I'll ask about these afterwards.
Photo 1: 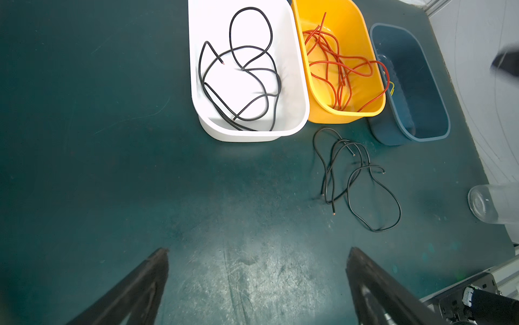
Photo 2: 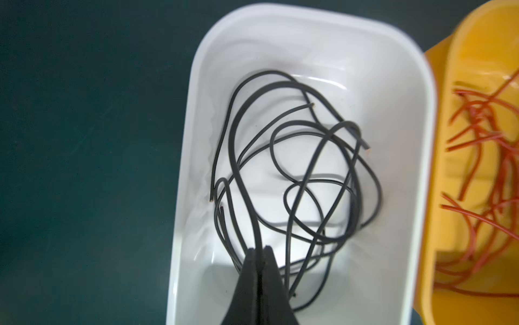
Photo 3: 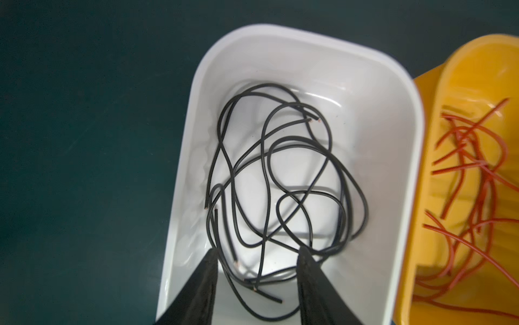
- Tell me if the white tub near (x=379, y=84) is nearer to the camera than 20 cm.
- Yes
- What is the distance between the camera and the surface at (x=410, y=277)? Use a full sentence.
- The distance from the camera to the surface at (x=410, y=277) is 13.2 cm.
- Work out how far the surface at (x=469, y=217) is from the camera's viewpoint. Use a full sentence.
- The surface at (x=469, y=217) sits 20.4 cm from the camera.
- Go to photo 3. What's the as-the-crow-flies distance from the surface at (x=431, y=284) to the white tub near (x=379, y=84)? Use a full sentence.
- A string stretched from the surface at (x=431, y=284) to the white tub near (x=379, y=84) would measure 22.0 cm.
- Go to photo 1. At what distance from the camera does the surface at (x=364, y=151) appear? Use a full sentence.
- The distance from the camera to the surface at (x=364, y=151) is 37.1 cm.
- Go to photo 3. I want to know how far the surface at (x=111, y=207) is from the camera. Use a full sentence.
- Along the camera's viewing axis, the surface at (x=111, y=207) is 17.8 cm out.
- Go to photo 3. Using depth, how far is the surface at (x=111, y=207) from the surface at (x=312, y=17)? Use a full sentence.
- The straight-line distance between the surface at (x=111, y=207) and the surface at (x=312, y=17) is 26.8 cm.
